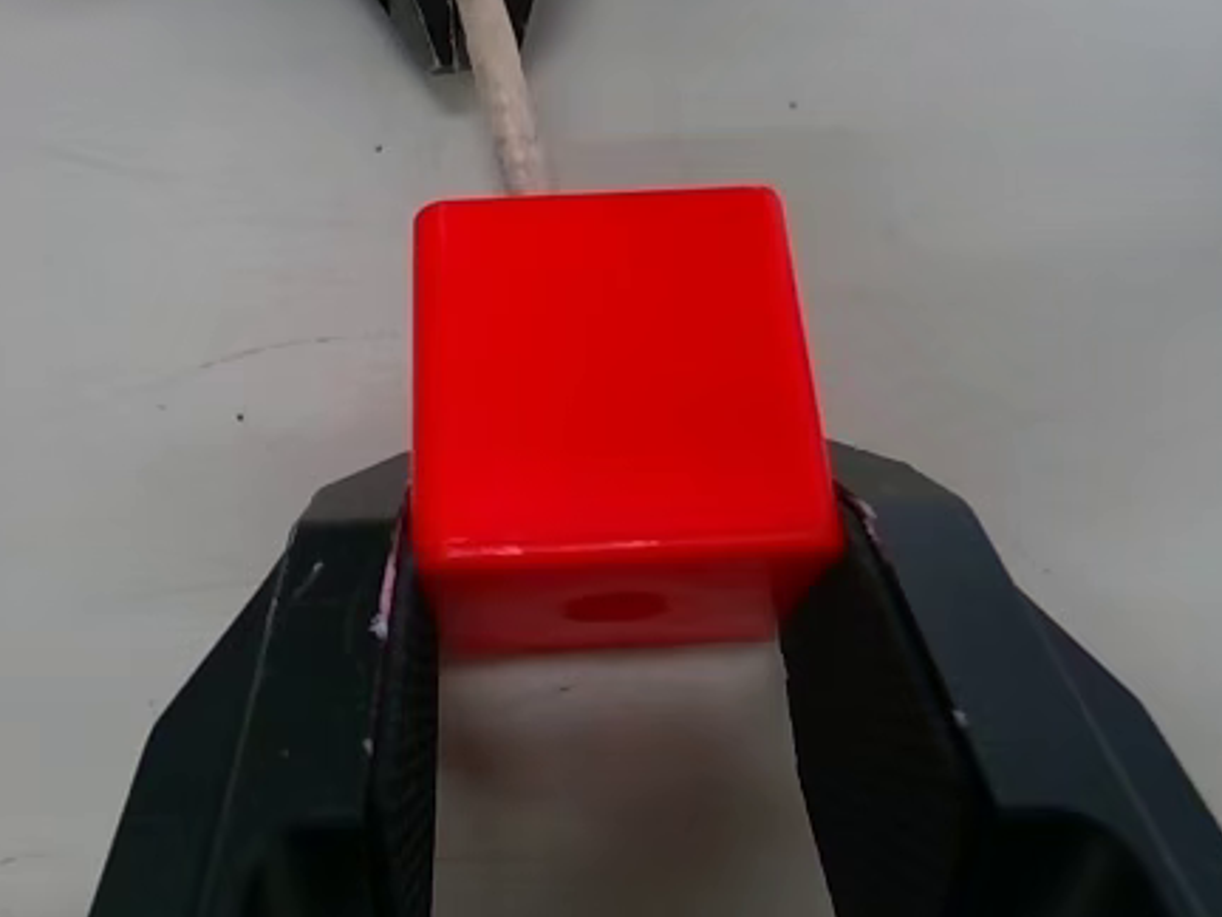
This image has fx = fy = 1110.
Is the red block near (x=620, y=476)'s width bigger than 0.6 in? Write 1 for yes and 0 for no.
1
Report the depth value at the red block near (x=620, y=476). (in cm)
about 7.4 cm
